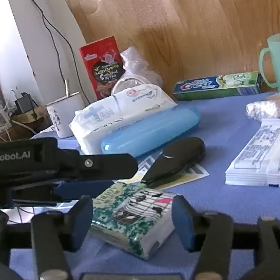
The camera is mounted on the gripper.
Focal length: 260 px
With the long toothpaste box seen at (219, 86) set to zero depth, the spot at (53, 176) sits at -35 cm.
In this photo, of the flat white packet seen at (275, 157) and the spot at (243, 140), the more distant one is the spot at (243, 140).
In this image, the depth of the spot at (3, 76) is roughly 101 cm.
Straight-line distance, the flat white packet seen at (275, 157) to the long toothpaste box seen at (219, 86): 33 cm.
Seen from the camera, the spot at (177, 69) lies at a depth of 63 cm.
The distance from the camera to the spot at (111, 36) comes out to 58 cm.
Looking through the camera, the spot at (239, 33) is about 49 cm away.
